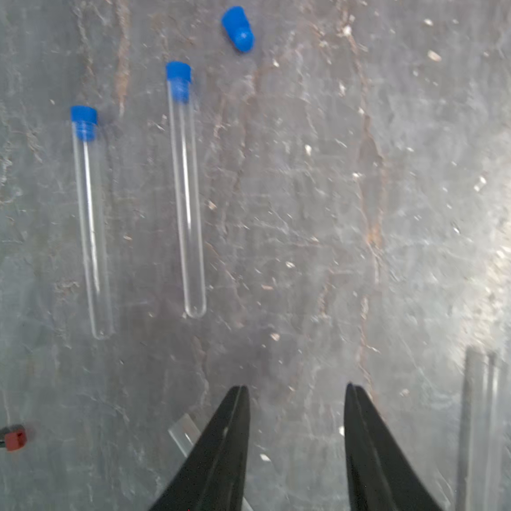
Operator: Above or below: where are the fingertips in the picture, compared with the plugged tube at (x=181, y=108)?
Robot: below
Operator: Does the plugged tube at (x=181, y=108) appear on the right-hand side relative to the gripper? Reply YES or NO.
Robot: NO
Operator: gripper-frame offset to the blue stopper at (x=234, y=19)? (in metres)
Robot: 0.038 to the left; 0.118 up; 0.164 forward
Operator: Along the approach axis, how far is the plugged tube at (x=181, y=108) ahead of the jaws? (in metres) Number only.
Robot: 0.163
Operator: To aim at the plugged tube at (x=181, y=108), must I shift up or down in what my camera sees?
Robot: up
